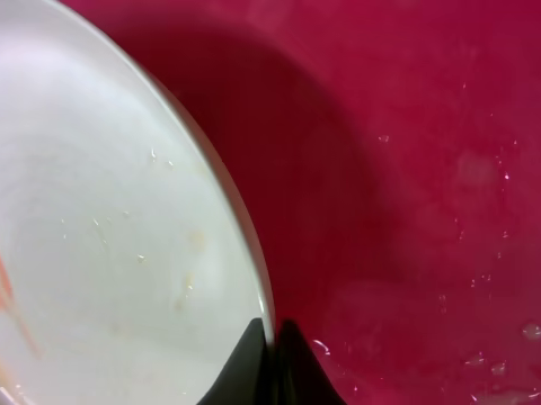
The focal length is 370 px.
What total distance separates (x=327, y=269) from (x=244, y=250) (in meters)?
0.03

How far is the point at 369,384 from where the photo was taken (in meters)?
0.12

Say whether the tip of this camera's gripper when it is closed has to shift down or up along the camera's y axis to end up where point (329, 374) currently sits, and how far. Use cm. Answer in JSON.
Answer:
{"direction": "down", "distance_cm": 2.1}

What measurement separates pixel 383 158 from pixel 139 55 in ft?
0.28

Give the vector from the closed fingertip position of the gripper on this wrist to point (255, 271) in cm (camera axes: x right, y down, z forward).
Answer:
(-0.5, -1.4, 1.3)

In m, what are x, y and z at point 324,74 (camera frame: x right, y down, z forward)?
(0.015, -0.037, 0.105)

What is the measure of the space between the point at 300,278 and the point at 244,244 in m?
0.02

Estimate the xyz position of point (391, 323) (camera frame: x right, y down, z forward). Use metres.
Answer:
(0.037, 0.037, 0.110)

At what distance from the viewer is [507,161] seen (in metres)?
0.10

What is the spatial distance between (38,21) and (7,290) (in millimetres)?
102

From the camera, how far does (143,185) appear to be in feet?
0.37

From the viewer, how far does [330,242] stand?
0.11 metres

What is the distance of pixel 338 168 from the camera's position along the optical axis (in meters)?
0.11

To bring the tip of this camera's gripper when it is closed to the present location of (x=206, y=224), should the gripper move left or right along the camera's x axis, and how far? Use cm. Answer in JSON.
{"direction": "left", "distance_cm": 1.9}

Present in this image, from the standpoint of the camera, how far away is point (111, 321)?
12.9cm

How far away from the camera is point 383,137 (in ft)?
0.34

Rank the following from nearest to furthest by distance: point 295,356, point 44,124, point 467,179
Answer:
point 295,356 < point 467,179 < point 44,124

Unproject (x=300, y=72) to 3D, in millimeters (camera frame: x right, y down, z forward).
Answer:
(9, -38, 107)

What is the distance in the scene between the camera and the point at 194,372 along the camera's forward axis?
0.395 feet

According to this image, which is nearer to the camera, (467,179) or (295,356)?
(295,356)

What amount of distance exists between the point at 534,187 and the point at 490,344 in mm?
46

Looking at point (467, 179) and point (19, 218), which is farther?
point (19, 218)

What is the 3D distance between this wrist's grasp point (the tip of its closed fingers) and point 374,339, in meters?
0.04

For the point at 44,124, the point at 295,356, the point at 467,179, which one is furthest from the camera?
the point at 44,124

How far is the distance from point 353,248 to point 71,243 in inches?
3.79

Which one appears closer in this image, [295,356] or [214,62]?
[295,356]

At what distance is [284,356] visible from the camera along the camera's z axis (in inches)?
2.82
